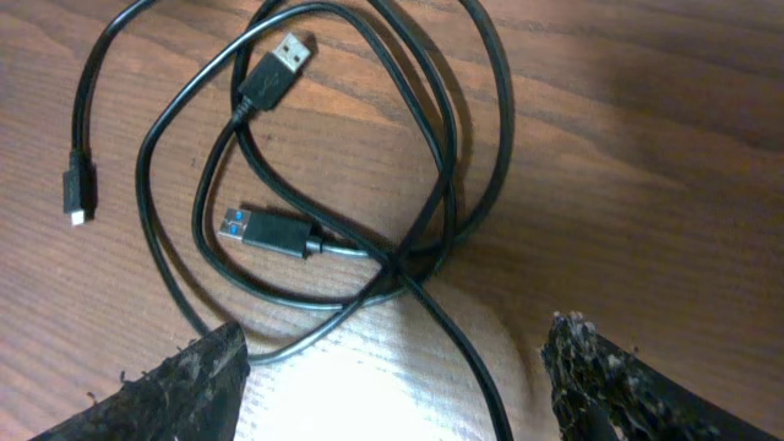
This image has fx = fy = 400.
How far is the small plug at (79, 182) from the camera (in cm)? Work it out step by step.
Actual span ≈ 3.6 cm
Opposite edges: (78, 151), (81, 223)
Apparent span = sqrt((81 - 78)^2 + (223 - 151)^2) = 72 px
Depth = focal length * actual span / apparent span = 400 * 3.6 / 72 = 20.0 cm
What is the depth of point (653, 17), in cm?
14.9
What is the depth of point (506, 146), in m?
0.152
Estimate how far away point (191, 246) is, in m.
0.177
